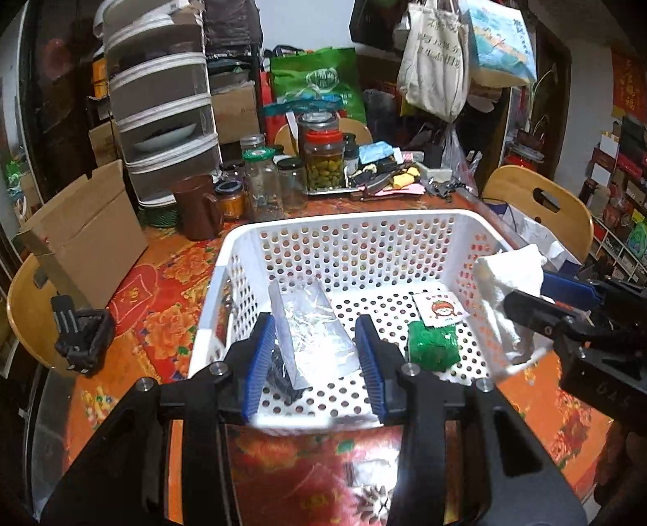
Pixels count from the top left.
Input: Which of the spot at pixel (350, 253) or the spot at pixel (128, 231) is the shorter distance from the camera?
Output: spot at pixel (350, 253)
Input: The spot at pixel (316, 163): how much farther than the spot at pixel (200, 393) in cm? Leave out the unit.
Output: 48.6
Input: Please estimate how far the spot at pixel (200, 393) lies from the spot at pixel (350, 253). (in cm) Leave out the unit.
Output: 26.3
